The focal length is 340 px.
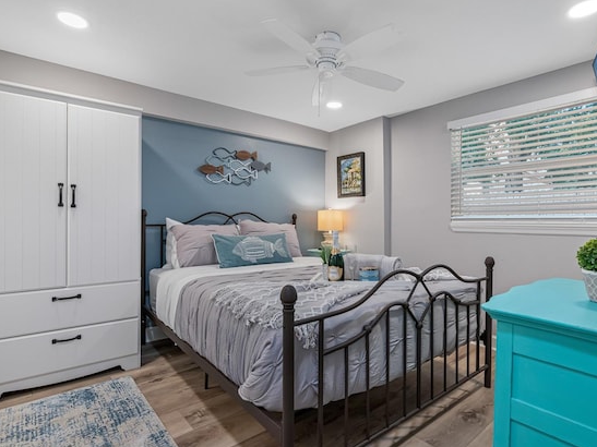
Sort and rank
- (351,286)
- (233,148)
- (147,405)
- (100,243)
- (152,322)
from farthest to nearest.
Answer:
1. (233,148)
2. (152,322)
3. (100,243)
4. (147,405)
5. (351,286)

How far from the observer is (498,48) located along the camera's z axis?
2413 mm

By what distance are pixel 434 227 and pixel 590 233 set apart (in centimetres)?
131

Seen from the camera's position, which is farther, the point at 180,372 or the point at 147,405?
the point at 180,372

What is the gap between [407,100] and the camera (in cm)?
346

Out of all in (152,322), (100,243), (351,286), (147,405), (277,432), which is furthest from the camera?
(152,322)

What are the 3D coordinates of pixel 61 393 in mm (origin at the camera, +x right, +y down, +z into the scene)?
(-1627, 1169, 2421)

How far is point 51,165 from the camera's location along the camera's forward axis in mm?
2506

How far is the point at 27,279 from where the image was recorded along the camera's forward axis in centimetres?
242

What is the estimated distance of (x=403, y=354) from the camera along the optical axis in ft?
5.86

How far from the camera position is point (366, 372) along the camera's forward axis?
1625mm

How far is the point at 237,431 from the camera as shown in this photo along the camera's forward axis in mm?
1942

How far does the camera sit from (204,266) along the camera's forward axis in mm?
3095

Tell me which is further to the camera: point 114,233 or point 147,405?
point 114,233

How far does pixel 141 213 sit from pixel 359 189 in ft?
8.18

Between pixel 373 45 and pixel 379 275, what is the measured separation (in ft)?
4.81

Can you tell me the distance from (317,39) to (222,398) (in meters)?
2.45

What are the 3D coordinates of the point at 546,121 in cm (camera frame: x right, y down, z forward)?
(210, -86, 280)

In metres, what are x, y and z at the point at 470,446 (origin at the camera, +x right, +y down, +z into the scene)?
(0.90, 1.16, 1.75)

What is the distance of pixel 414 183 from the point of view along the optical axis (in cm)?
379

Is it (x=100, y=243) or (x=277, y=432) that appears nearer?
(x=277, y=432)

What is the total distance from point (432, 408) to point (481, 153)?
2.33 metres

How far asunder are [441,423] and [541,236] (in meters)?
1.82
